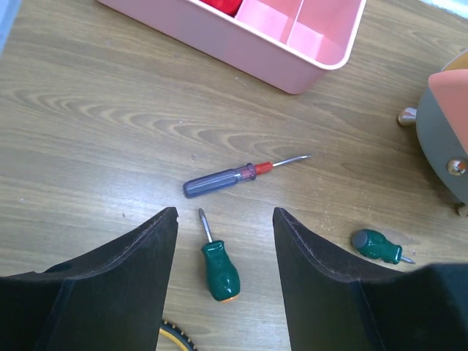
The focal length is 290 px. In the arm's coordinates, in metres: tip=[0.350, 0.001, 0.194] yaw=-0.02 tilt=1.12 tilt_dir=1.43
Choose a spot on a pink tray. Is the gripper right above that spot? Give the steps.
Pink tray: at (295, 55)
Going straight down, the gripper lands at: (191, 231)
Offset right in the image ~ 0.089 m
Offset up in the image ~ 0.169 m
Image right, in the arm's axes = (cos(yaw), sin(yaw)) = (cos(-0.02), sin(-0.02)) = (1.000, -0.020)
Image up, in the arm's axes = (-sin(yaw), cos(yaw)) = (0.020, 1.000)
Move = offset right * image right + offset up * image up = 0.089 * (1.000, -0.020) + 0.169 * (0.020, 1.000) = (0.092, 0.167) m
Target = tip + move = (0.350, 0.001) + (0.092, 0.167) = (0.442, 0.168) m
Distance to move = sqrt(0.092**2 + 0.167**2) = 0.191 m
Lined up (within 0.02 m)? 0.191 >= 0.02, so no
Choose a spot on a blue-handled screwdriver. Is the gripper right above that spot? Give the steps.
Blue-handled screwdriver: at (215, 182)
Going straight down, the gripper lands at: (191, 231)
Offset right in the image ~ 0.022 m
Offset up in the image ~ 0.051 m
Image right, in the arm's axes = (cos(yaw), sin(yaw)) = (cos(-0.02), sin(-0.02)) = (1.000, -0.020)
Image up, in the arm's axes = (-sin(yaw), cos(yaw)) = (0.020, 1.000)
Move = offset right * image right + offset up * image up = 0.022 * (1.000, -0.020) + 0.051 * (0.020, 1.000) = (0.023, 0.051) m
Target = tip + move = (0.350, 0.001) + (0.023, 0.051) = (0.373, 0.052) m
Distance to move = sqrt(0.023**2 + 0.051**2) = 0.056 m
Lined up (within 0.02 m)? 0.056 >= 0.02, so no
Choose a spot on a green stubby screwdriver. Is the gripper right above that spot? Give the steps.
Green stubby screwdriver: at (371, 244)
Going straight down, the gripper lands at: (191, 231)
Offset right in the image ~ 0.202 m
Offset up in the image ~ -0.016 m
Image right, in the arm's axes = (cos(yaw), sin(yaw)) = (cos(-0.02), sin(-0.02)) = (1.000, -0.020)
Image up, in the arm's axes = (-sin(yaw), cos(yaw)) = (0.020, 1.000)
Move = offset right * image right + offset up * image up = 0.202 * (1.000, -0.020) + (-0.016) * (0.020, 1.000) = (0.202, -0.020) m
Target = tip + move = (0.350, 0.001) + (0.202, -0.020) = (0.552, -0.019) m
Distance to move = sqrt(0.202**2 + (-0.020)**2) = 0.203 m
Lined up (within 0.02 m)? 0.203 >= 0.02, so no
